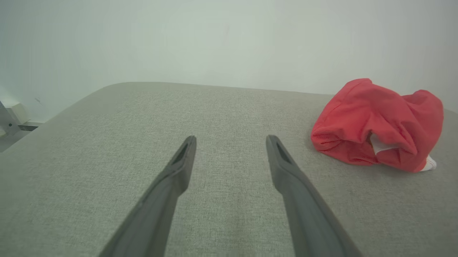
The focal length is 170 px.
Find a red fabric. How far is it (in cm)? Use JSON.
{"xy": [366, 110], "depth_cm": 22.2}
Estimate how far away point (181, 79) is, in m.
0.620
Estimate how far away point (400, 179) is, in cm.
22.3
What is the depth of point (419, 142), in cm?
18.2
